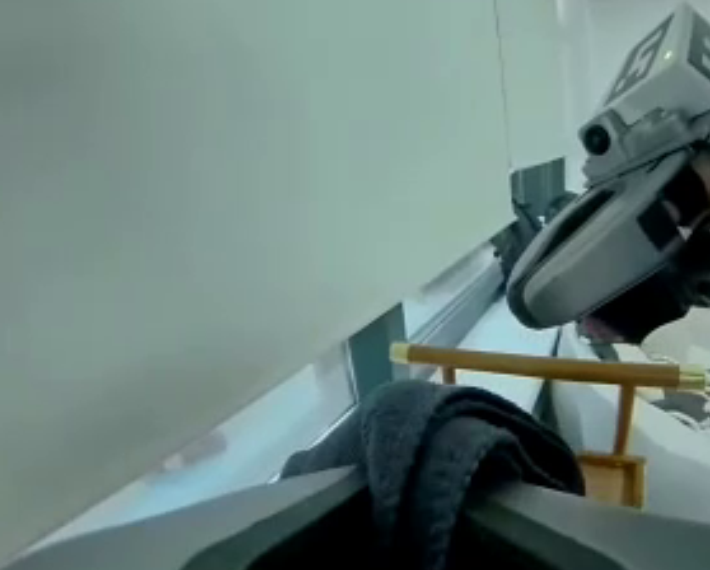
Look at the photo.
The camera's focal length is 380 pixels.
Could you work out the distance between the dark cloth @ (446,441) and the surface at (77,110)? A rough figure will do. 0.43 meters
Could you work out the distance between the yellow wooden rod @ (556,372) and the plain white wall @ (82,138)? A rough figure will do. 0.57 meters
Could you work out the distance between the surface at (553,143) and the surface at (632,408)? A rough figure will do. 2.06 meters
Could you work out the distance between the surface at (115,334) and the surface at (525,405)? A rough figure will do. 0.98 meters
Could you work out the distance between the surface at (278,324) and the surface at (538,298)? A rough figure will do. 0.44 meters
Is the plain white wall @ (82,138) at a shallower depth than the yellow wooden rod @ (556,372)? yes
